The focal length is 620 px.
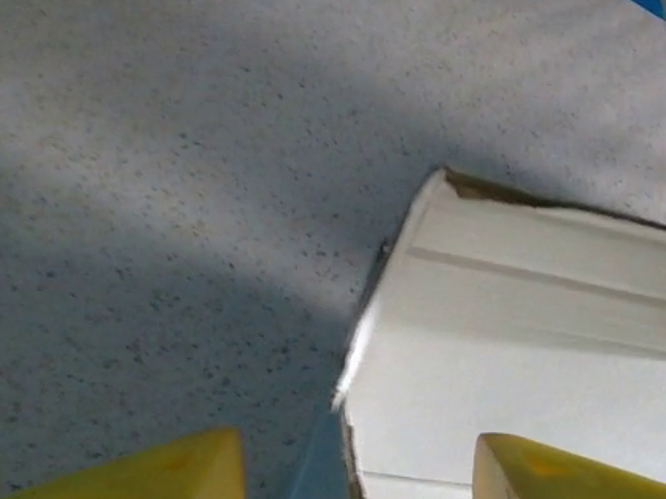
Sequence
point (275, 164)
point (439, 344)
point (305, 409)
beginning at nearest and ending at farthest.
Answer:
1. point (439, 344)
2. point (305, 409)
3. point (275, 164)

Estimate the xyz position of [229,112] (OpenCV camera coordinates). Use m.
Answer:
(-0.060, -0.081, 0.363)

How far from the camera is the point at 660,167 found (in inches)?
16.61

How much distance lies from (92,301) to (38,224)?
5.0 cm

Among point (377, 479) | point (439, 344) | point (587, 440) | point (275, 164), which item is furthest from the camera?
point (275, 164)

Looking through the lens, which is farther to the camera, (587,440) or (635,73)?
(635,73)

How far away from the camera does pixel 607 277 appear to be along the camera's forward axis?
0.132 meters

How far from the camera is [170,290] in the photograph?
27.6cm

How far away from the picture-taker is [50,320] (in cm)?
25.4

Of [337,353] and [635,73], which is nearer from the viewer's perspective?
[337,353]

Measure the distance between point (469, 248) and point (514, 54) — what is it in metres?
0.404

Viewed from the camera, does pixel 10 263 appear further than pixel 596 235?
Yes

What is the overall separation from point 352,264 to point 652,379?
16.7 cm

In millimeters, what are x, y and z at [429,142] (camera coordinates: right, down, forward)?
(61, -67, 384)

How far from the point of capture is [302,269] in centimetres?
29.8

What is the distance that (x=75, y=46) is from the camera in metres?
0.372

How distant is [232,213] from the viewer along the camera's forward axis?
1.023 ft

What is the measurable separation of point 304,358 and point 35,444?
0.106m

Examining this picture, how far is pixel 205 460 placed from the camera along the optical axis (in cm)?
7.9

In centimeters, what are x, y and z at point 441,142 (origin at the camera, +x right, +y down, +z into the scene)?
(6.8, -6.7, 38.6)

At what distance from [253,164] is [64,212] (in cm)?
9.9

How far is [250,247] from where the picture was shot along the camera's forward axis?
0.985 ft

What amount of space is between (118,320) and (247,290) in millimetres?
57
